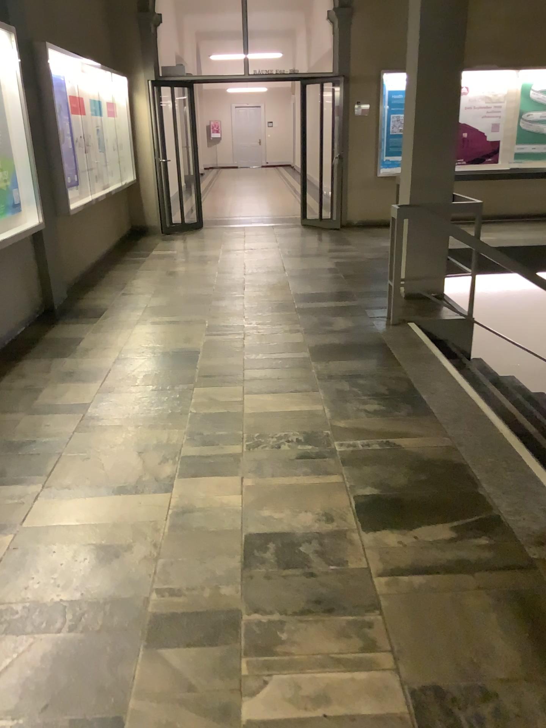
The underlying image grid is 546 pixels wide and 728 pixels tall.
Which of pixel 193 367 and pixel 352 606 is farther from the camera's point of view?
pixel 193 367

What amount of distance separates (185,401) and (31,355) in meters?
1.47

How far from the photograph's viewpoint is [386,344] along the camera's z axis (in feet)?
14.3

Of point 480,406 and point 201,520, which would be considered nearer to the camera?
point 201,520

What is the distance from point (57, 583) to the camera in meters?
2.09

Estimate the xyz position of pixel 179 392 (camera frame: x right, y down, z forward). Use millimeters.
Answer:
(-553, 217, 3596)

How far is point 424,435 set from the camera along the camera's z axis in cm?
306

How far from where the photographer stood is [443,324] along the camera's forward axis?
473 cm

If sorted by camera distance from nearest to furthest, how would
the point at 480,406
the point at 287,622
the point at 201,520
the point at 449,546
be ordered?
the point at 287,622 < the point at 449,546 < the point at 201,520 < the point at 480,406

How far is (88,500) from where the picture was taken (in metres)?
2.56

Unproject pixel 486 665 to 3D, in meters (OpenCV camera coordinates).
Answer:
(0.62, 0.89, 1.73)

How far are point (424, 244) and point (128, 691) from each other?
154 inches

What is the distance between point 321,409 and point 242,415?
45 centimetres

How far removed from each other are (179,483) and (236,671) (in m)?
1.05

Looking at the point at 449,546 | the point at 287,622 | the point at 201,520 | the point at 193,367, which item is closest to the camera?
the point at 287,622

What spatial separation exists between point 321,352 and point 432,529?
201 centimetres

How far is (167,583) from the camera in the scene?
2.07 meters

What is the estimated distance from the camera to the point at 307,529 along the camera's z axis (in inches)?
92.6

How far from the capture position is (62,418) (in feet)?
10.9

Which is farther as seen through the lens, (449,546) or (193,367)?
(193,367)

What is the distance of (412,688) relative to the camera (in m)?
1.67

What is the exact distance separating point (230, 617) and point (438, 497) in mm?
1056

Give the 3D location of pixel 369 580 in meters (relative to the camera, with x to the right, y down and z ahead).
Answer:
(0.34, 0.77, 2.07)
